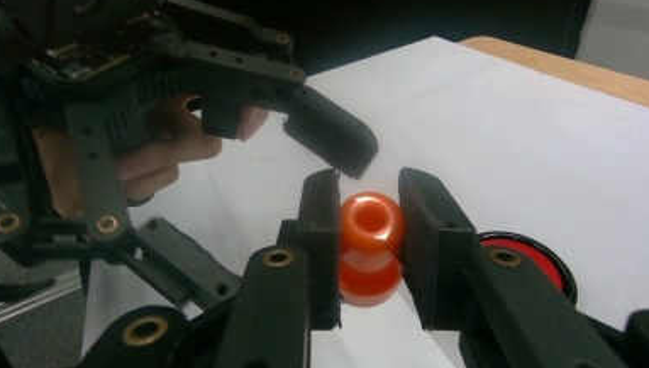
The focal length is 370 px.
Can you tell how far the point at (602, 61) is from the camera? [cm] 146.6 cm
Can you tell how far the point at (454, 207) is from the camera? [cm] 8.2 cm
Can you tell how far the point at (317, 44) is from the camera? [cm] 63.8 cm
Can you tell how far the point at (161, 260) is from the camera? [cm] 10.4 cm
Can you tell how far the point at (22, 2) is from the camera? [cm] 9.8 cm
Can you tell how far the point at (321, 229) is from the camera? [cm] 7.5 cm
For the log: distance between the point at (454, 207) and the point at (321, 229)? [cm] 3.1 cm
